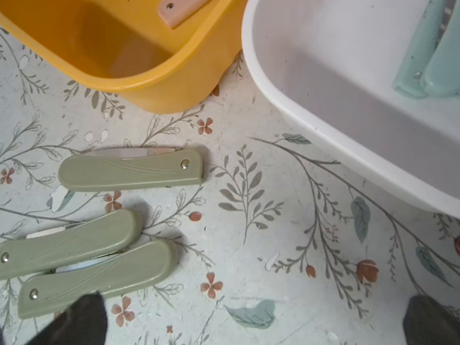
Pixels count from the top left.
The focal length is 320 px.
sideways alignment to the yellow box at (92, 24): Left 5.4 inches.
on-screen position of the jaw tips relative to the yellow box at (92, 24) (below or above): Below.
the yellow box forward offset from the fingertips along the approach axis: 8.1 inches.
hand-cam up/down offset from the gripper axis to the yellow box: Up 1.9 inches.
